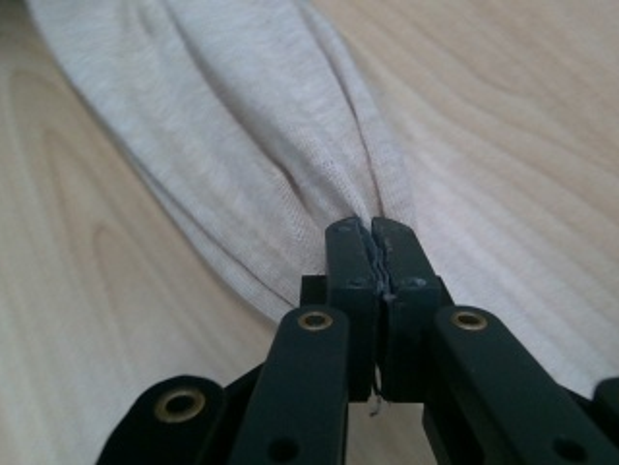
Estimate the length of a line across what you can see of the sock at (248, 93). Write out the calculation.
Physical size ≈ 7.3 cm
Opposite edges: (145, 171), (334, 29)
Size in pixels = √((334 - 145)² + (171 - 29)²) = 236 px
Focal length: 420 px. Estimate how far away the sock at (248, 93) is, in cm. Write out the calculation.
Depth = focal length · physical size / size in pixels = 420 · 7.3 / 236 = 13.0 cm
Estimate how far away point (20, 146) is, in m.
0.152
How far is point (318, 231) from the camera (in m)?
0.102
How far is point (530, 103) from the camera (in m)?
0.130
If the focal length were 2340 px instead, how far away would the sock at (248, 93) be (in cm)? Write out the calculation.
Depth = focal length · physical size / size in pixels = 2340 · 7.3 / 236 = 72.4 cm
